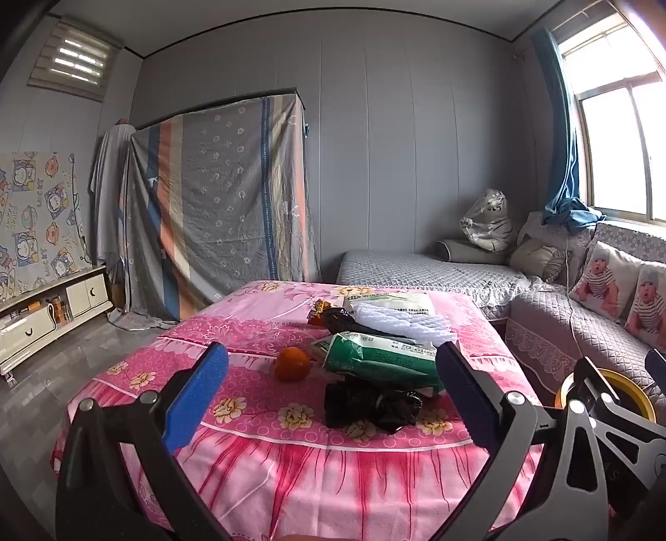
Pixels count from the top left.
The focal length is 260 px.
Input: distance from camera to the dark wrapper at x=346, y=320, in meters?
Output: 0.350 m
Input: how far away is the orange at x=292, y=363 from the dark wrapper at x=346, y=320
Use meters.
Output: 0.107 m
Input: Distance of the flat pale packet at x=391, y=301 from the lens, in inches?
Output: 16.6 in
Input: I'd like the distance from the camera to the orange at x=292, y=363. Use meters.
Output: 0.364 m
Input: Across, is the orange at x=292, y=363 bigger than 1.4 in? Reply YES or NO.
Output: YES
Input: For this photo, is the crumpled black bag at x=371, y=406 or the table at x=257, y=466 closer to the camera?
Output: The table
